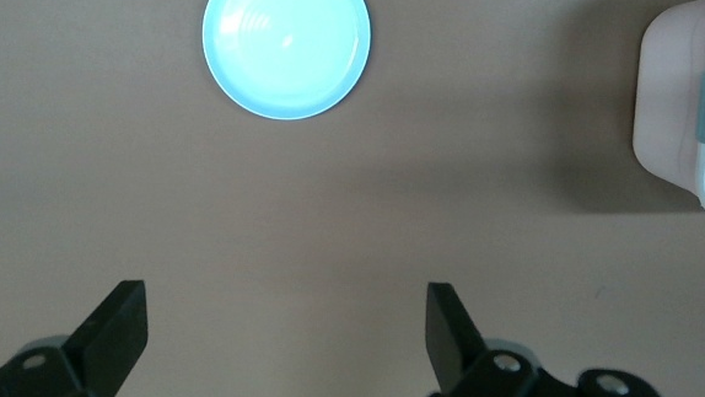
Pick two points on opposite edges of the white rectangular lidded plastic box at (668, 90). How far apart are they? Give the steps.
Actual size ≈ 18.3 cm
Edges: (668, 9), (668, 181)
Apparent size = 181 − 9 = 172 px
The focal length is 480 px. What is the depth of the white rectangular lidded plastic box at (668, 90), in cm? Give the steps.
Distance from the camera = focal length × actual size ÷ apparent size = 480 × 18.3 ÷ 172 = 51.1 cm
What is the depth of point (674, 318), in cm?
59.7
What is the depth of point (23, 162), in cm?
56.5
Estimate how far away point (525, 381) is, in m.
0.099
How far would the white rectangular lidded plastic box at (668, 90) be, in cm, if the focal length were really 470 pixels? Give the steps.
Distance from the camera = focal length × actual size ÷ apparent size = 470 × 18.3 ÷ 172 = 50.0 cm
